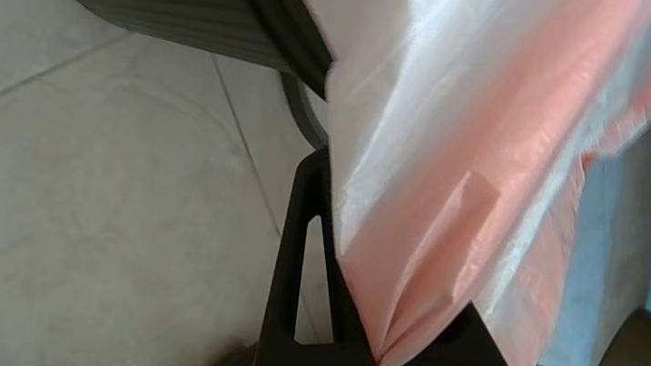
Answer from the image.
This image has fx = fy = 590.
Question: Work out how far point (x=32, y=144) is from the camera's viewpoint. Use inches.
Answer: 14.9 in from the camera.

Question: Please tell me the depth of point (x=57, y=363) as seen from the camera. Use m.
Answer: Point (x=57, y=363) sits about 0.433 m away.

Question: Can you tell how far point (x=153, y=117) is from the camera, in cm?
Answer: That's 43.1 cm.

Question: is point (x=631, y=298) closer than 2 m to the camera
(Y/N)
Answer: Y

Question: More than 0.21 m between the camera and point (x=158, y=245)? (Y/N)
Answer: Y

